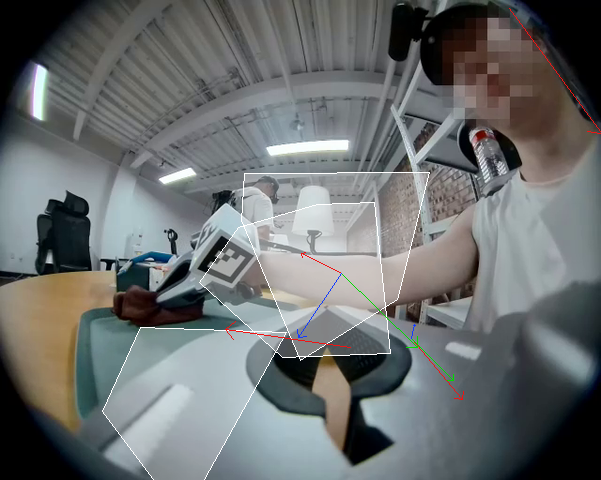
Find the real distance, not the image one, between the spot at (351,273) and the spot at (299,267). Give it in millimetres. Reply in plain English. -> Best guess: 74mm.
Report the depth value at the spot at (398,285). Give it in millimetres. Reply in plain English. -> Approximately 172mm.
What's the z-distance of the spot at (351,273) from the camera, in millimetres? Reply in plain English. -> The camera is 189mm from the spot at (351,273).
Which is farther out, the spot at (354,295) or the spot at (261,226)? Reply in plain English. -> the spot at (261,226)
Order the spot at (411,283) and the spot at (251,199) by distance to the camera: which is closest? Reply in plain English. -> The spot at (411,283) is the nearer one.
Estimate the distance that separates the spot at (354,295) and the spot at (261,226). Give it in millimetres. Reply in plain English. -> Estimated: 929mm.
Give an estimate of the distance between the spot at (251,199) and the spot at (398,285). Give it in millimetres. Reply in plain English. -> Roughly 1091mm.
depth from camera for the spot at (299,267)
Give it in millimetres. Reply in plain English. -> The camera is 194mm from the spot at (299,267).
